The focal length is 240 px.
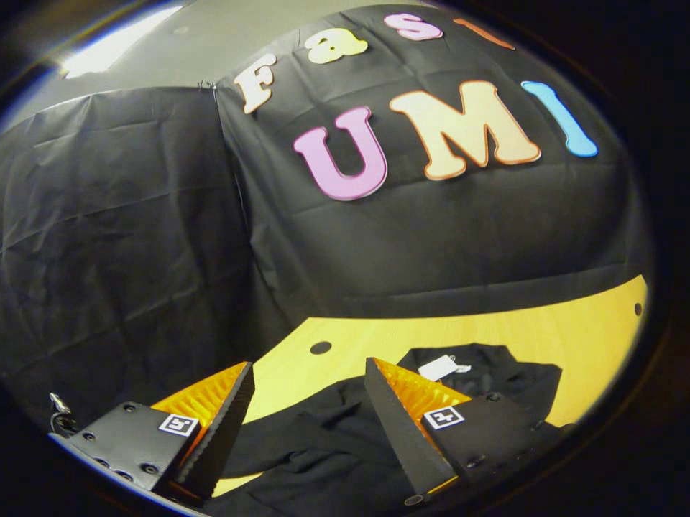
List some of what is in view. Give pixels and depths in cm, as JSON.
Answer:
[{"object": "white tag", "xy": [438, 368], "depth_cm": 34.4}, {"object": "garment", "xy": [314, 446], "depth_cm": 22.5}]

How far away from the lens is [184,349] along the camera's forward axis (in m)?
0.548

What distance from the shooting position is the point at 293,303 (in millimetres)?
949

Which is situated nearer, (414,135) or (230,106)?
(414,135)

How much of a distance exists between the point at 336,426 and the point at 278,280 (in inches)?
29.26

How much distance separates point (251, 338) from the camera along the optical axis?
0.809 m

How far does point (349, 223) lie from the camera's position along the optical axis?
29.26 inches

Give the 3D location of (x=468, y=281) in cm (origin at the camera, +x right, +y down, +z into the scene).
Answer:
(37.6, 6.8, 64.6)

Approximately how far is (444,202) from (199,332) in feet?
2.829

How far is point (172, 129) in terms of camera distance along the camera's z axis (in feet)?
2.013

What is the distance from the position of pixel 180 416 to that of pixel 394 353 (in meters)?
0.429

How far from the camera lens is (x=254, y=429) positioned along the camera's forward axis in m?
0.267

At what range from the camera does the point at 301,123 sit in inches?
25.96

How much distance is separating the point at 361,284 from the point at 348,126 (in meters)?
0.583

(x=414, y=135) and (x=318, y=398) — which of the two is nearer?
(x=318, y=398)

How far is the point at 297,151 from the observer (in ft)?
2.313

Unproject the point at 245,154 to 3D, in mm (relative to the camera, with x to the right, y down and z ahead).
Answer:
(-365, -482, 795)

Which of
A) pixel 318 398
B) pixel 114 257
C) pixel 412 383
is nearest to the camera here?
pixel 412 383
